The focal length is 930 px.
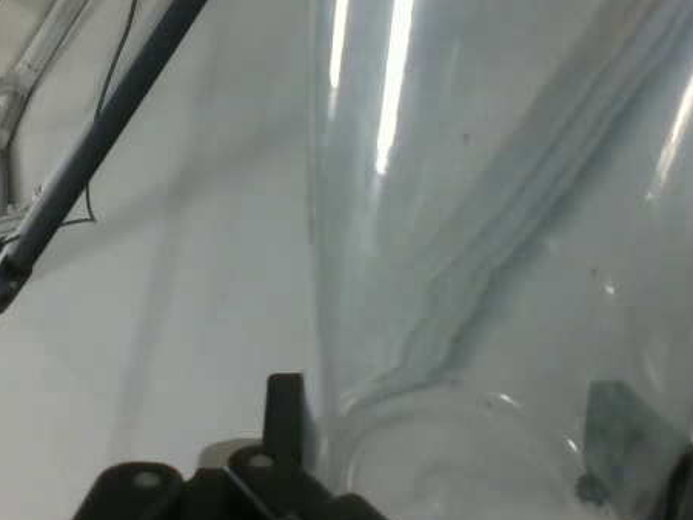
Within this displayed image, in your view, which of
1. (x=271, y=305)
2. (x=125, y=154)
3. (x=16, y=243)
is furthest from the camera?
(x=125, y=154)

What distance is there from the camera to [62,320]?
1992 millimetres

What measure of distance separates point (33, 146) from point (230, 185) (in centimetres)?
177.9

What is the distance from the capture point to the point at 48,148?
3.02m

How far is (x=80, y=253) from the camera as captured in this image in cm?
209.1

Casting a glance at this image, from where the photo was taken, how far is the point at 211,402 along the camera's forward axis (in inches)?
54.18

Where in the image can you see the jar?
(492, 183)

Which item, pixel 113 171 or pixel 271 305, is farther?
pixel 113 171

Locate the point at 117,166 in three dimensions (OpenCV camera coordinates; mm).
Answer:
(-541, -221, 2177)

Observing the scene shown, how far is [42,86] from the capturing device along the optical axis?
3.49 metres

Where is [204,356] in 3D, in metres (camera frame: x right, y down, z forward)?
(-0.224, 0.152, 1.458)

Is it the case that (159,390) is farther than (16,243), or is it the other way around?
(159,390)

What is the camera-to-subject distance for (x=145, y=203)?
1941 millimetres

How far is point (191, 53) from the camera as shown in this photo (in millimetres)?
2143

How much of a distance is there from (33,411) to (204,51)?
86.9cm

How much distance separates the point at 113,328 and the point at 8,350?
1.742 ft

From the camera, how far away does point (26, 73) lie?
147.38 inches

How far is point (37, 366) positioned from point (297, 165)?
0.85m
